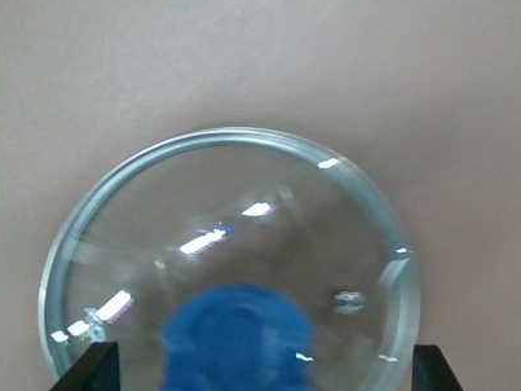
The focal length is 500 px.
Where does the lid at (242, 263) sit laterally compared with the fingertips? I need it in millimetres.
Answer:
Something like 17 mm left.
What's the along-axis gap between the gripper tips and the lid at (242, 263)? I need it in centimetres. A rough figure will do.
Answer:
7 cm ahead.
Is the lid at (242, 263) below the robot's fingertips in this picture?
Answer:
No.
